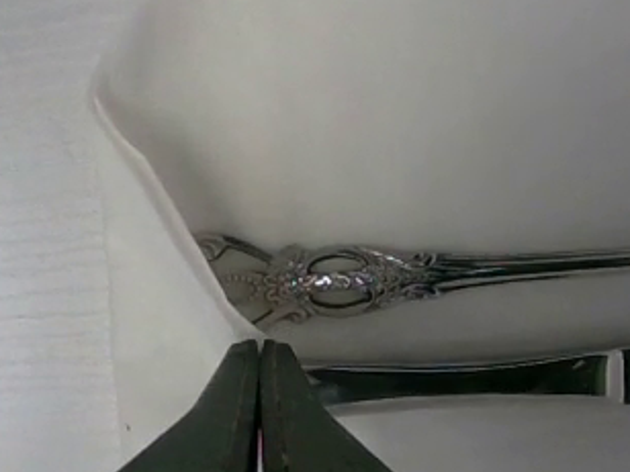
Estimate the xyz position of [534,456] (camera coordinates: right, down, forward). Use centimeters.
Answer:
(4.8, 4.8, 17.7)

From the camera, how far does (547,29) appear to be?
6.52 inches

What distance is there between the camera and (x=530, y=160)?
169 mm

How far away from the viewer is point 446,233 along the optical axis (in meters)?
0.174

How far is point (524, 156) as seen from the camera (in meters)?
0.169

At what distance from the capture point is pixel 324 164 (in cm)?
17.8

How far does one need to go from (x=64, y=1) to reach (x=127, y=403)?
98mm

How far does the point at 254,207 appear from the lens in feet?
0.596

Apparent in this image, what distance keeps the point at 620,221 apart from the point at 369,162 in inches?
2.09

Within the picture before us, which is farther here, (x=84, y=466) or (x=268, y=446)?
(x=84, y=466)

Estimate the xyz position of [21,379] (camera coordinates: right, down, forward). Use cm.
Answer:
(-7.6, 3.7, 20.1)

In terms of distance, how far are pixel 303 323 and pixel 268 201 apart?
2.9 centimetres

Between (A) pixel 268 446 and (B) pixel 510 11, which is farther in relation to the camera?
(B) pixel 510 11

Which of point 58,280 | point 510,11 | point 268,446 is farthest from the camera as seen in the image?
point 58,280

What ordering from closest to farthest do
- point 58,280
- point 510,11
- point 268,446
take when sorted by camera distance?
point 268,446, point 510,11, point 58,280

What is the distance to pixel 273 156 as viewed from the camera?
18.0 cm

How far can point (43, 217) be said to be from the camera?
19.4 cm

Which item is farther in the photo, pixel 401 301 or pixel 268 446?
pixel 401 301

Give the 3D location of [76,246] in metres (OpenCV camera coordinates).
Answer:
(-0.058, 0.002, 0.192)

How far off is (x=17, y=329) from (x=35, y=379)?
13 millimetres

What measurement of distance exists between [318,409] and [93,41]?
0.116m

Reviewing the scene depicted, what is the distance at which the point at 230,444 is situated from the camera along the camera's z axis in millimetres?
94
